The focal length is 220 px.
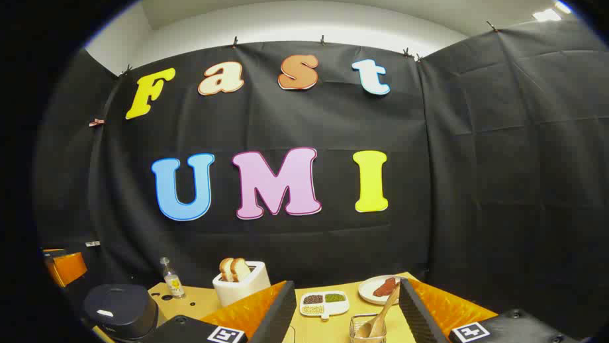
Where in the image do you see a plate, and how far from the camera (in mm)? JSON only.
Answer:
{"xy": [369, 291], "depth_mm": 607}

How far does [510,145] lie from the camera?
62.4 cm

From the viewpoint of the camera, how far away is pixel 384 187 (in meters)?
0.95

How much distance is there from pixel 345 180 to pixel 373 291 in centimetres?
54.1

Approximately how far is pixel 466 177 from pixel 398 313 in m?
0.82

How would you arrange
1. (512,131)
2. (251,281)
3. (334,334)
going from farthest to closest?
(512,131) > (251,281) > (334,334)

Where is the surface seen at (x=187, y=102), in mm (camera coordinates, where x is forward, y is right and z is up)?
(866, -586, 386)

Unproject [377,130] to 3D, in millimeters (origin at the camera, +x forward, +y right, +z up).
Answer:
(994, 356, 240)

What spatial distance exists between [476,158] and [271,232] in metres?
1.06

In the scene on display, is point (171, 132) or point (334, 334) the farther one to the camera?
point (171, 132)

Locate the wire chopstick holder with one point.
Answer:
[367,337]

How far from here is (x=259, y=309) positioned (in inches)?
3.68

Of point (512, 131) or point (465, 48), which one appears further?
point (465, 48)

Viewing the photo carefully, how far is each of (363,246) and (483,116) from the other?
99.3 centimetres

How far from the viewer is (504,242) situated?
22.70 inches

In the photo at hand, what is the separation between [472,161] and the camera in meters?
0.81

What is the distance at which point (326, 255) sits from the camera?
0.86 meters

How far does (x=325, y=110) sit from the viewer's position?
96.1 centimetres

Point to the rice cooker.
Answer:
(120, 312)

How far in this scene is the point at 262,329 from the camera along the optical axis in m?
0.07
